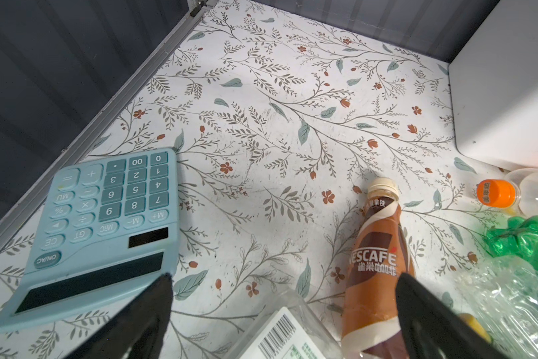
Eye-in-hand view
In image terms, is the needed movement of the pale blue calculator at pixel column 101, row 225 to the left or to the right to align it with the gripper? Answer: right
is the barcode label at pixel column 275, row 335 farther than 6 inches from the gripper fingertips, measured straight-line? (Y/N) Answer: N
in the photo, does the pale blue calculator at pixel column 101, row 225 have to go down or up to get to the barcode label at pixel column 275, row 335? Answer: down
